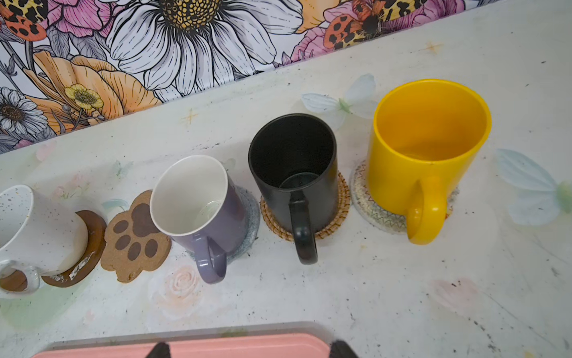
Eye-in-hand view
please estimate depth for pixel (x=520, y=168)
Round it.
About 32 cm
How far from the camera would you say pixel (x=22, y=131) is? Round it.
About 53 cm
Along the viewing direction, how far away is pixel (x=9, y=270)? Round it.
About 27 cm
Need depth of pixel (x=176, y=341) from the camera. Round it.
About 28 cm
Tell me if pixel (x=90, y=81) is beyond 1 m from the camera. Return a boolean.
False
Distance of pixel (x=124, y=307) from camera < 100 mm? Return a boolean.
False
